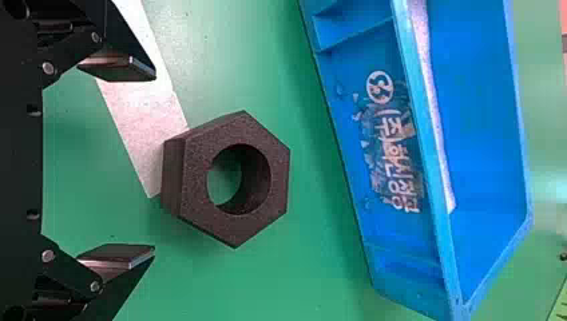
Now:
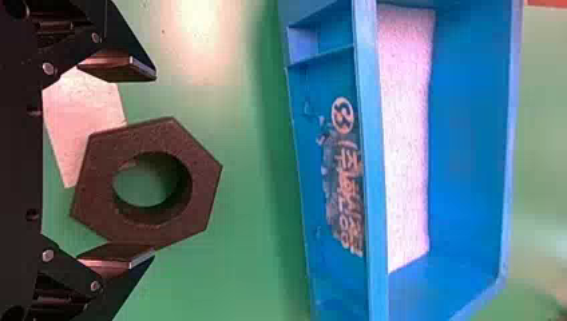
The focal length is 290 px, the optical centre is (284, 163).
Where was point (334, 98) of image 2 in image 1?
[369, 73]
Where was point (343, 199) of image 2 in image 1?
[390, 165]
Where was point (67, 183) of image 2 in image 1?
[150, 193]
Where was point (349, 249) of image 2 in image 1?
[403, 209]
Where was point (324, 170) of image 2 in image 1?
[364, 143]
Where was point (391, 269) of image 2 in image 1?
hidden
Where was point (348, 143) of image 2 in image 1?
[389, 111]
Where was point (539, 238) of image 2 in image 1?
[539, 180]
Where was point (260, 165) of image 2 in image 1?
[306, 149]
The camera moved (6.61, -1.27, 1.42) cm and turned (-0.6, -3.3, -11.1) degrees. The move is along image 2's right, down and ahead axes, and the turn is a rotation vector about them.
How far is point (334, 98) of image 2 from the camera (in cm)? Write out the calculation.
Match in image 1: (369, 73)
Lens distortion: small
With the camera's turn undone = (369, 73) rotated by (0.6, 3.3, 11.1) degrees = (404, 88)
Parallax in x = 404 - 334 = 70 px
Pixels from centre = 404 - 284 = 120 px
Depth = (focal length * move right - pixels from centre * move ahead) / parallax = (290 * 6.61 - 120 * 1.42) / 70 = (1916.9 - 170.4) / 70 = 1746.5 / 70 = 24.9 cm
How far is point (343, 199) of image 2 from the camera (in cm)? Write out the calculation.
Match in image 1: (390, 165)
Lens distortion: small
With the camera's turn undone = (390, 165) rotated by (0.6, 3.3, 11.1) degrees = (407, 184)
Parallax in x = 407 - 343 = 64 px
Pixels from centre = 407 - 284 = 123 px
Depth = (focal length * move right - pixels from centre * move ahead) / parallax = (290 * 6.61 - 123 * 1.42) / 64 = (1916.9 - 174.66) / 64 = 1742.24 / 64 = 27.2 cm
